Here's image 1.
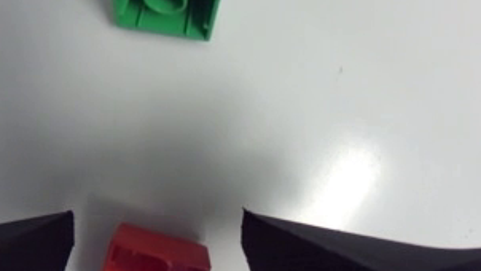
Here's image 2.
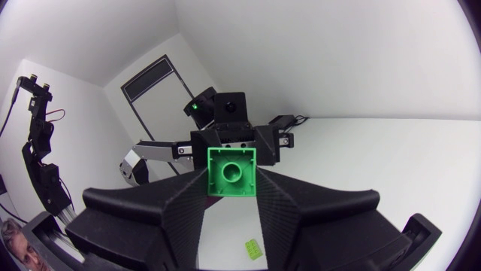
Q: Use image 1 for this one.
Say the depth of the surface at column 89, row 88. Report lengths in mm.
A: The estimated depth of the surface at column 89, row 88 from the camera is 117 mm.
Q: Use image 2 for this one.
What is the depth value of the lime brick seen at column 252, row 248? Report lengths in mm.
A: The lime brick seen at column 252, row 248 sits 381 mm from the camera.
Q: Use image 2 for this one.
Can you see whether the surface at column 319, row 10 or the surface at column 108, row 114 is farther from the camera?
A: Depth comparison of the surface at column 319, row 10 and the surface at column 108, row 114: the farther is the surface at column 108, row 114.
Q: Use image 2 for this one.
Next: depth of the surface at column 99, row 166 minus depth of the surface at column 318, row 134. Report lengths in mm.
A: The surface at column 99, row 166 is farther from the camera than the surface at column 318, row 134 by 616 mm.
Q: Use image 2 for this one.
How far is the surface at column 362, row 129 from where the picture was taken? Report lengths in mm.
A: The camera depth at the surface at column 362, row 129 is 553 mm.
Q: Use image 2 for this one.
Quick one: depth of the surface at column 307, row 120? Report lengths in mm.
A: The surface at column 307, row 120 appears at a camera distance of 1029 mm.
